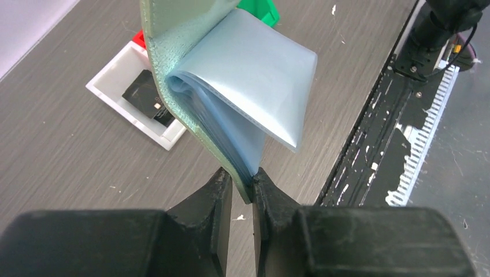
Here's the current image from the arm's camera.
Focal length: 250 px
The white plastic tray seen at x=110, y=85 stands 8 cm high.
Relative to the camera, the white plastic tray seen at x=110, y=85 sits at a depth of 46 cm.
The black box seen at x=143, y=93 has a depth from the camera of 48 cm.
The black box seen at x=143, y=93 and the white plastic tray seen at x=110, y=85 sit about 6 cm from each other.
